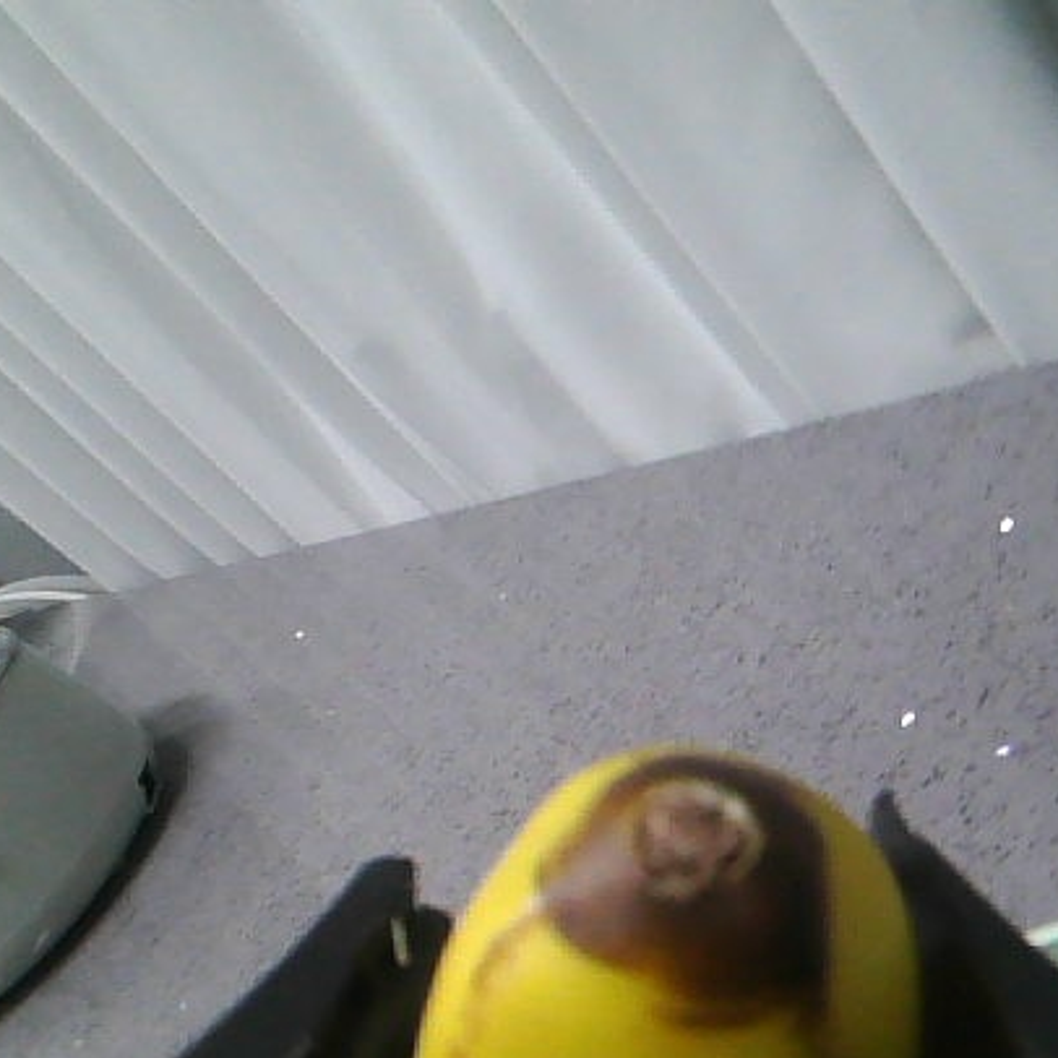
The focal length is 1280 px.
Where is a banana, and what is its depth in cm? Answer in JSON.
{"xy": [665, 1056], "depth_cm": 7.2}
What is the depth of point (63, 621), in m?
1.398
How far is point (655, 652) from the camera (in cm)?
61.2
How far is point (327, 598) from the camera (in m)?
0.941
